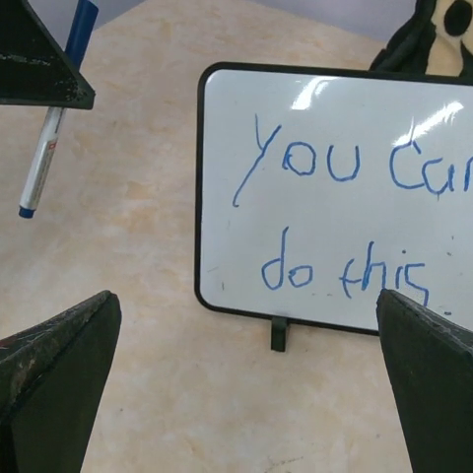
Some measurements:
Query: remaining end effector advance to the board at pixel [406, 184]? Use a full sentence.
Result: Measured along the approach axis, the fingertips are short of the board by 15.9 centimeters.
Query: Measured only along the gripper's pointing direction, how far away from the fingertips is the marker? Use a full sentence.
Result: Looking down the gripper's axis, the fingertips are behind the marker by 17.3 centimeters.
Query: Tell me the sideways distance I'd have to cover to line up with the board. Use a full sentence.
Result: To line the gripper up with the board, it needs to move 11.5 centimeters right.
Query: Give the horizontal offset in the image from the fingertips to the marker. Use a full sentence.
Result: Seen from the wrist camera, the marker is offset from the fingertips by 10.7 centimeters left.
